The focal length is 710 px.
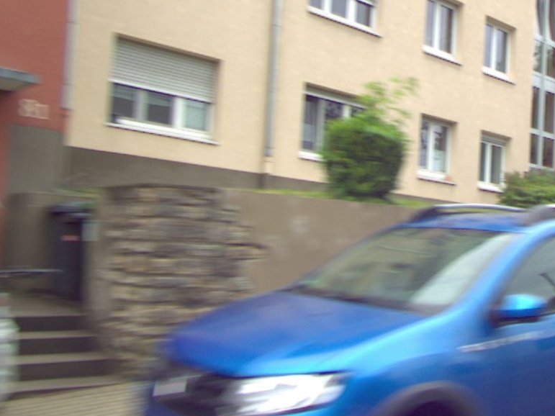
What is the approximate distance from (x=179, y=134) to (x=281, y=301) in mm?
9093

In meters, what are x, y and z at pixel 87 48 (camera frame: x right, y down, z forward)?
(-2.81, -2.33, 11.58)

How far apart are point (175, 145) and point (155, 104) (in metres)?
0.94

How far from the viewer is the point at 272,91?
522 inches

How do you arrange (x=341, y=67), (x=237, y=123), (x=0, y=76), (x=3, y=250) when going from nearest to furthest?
1. (x=0, y=76)
2. (x=3, y=250)
3. (x=237, y=123)
4. (x=341, y=67)

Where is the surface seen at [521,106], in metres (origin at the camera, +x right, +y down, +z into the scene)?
(6.33, -2.53, 17.83)

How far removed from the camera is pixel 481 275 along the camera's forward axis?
3.54m

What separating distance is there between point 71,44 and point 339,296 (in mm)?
8794

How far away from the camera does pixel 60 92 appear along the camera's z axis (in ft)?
37.3

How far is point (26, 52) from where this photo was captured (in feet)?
31.4

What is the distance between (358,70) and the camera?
14.6 metres

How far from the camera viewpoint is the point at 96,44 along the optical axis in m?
11.7

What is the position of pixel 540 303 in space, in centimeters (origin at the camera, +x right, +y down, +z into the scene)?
(165, 58, 428)

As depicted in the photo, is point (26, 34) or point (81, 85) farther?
point (81, 85)

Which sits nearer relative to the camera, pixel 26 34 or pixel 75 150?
pixel 26 34

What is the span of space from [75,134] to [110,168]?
2.28 feet

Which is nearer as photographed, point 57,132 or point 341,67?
point 57,132

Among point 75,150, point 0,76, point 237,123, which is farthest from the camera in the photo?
point 237,123

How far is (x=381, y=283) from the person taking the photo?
156 inches

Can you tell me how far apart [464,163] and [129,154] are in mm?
8136

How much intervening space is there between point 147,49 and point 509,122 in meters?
9.47

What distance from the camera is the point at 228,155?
510 inches

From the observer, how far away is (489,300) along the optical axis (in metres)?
4.63
